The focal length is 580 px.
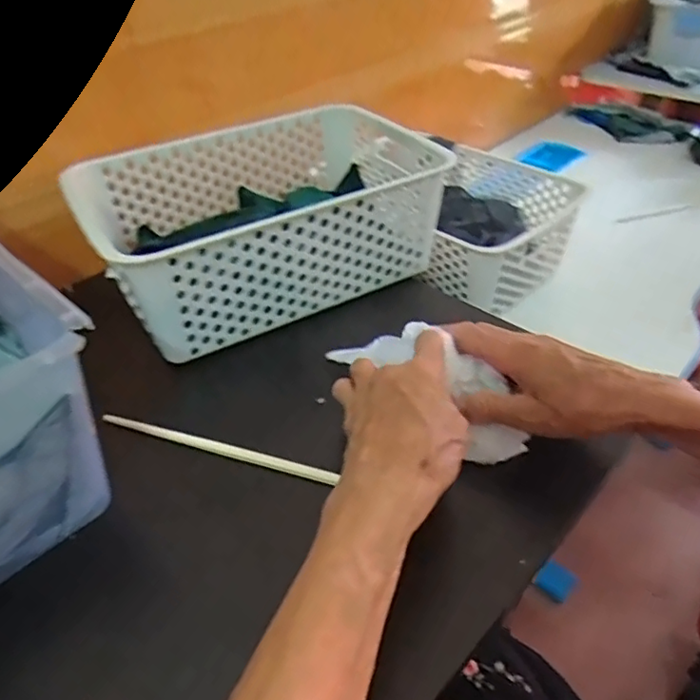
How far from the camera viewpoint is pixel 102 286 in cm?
48.0

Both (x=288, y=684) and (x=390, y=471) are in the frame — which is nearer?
(x=288, y=684)

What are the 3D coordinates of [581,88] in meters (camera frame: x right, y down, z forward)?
(0.516, -0.582, 1.294)

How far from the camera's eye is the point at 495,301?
652mm

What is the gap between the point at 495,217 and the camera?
76.1 centimetres

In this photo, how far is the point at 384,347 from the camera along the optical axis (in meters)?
0.447

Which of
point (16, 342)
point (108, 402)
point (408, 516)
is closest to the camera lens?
point (408, 516)

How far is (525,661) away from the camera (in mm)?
518

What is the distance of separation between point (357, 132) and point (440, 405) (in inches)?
16.16

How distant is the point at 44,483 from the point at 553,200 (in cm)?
65.1

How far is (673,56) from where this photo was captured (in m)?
1.265

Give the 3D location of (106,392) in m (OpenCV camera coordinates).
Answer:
(-0.203, 0.035, 0.483)

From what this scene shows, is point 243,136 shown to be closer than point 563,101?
Yes

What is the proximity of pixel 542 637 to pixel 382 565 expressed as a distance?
3.056 feet

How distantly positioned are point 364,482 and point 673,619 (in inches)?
39.49

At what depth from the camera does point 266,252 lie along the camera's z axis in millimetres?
456

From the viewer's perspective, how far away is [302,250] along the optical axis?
0.472 m

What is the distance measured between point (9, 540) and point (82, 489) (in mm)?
45

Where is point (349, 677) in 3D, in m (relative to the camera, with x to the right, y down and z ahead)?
(0.000, 0.132, 0.235)

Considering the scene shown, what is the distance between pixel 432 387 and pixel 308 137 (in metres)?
0.416

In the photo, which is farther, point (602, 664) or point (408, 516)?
point (602, 664)

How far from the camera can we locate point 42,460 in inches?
12.39

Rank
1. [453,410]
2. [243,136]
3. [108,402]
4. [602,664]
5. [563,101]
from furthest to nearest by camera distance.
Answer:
[563,101] → [602,664] → [243,136] → [108,402] → [453,410]
